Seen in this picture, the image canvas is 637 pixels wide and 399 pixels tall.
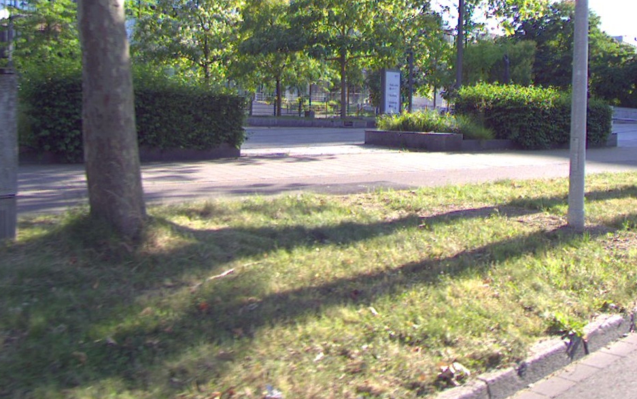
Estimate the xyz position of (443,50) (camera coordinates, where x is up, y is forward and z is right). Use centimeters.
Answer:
(861, 4013, 748)

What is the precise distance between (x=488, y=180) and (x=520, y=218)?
2920mm

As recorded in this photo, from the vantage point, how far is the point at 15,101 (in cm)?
514

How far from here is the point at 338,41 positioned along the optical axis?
27201 millimetres

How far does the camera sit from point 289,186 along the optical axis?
940 cm

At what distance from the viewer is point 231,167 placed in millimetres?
11154

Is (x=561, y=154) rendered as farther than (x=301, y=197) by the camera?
Yes

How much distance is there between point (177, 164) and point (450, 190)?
469 centimetres

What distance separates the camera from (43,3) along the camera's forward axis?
3048 cm

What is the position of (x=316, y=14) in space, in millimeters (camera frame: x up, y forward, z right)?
(7814, 29118, -90)

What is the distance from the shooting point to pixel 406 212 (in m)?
7.46

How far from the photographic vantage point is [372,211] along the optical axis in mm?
7542

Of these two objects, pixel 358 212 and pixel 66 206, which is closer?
pixel 66 206

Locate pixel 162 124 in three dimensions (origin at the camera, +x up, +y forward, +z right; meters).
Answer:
(1.35, 12.52, -2.93)

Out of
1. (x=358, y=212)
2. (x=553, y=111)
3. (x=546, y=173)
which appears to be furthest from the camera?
(x=553, y=111)

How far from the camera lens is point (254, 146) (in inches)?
610

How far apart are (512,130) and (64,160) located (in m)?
12.5

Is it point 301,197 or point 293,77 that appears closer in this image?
point 301,197

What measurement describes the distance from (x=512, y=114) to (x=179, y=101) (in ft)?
34.0

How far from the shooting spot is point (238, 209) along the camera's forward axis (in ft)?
22.9

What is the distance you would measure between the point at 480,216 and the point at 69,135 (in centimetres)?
727

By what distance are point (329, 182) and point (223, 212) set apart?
3090mm

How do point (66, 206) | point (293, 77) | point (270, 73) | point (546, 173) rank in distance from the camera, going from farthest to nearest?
point (293, 77) > point (270, 73) > point (546, 173) > point (66, 206)
